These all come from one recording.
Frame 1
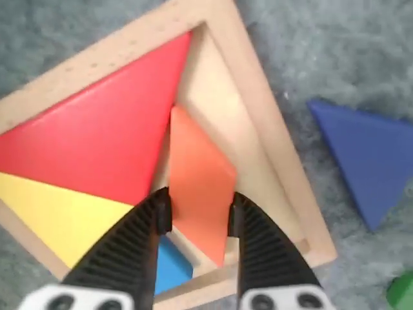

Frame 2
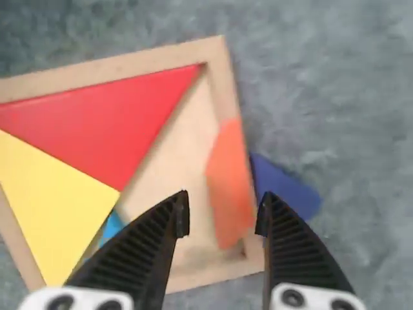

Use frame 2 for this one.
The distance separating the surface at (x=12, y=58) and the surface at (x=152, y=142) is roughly 73 millimetres.
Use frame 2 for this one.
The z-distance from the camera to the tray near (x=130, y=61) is 131 millimetres.
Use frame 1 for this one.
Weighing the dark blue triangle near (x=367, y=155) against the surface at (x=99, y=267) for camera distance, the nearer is the surface at (x=99, y=267).
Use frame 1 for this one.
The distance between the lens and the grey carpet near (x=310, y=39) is 99 millimetres.
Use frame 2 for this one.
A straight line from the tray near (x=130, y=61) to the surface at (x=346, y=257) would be 167 millimetres long.
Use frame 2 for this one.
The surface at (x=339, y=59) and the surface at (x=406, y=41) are 36 millimetres apart.
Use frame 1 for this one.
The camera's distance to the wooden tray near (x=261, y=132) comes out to 111 millimetres.
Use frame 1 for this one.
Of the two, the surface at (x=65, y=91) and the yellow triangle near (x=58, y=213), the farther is the yellow triangle near (x=58, y=213).
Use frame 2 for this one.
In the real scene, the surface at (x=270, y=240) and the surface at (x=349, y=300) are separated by 28 millimetres, point to point.
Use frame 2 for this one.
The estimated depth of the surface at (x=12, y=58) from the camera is 132 millimetres.
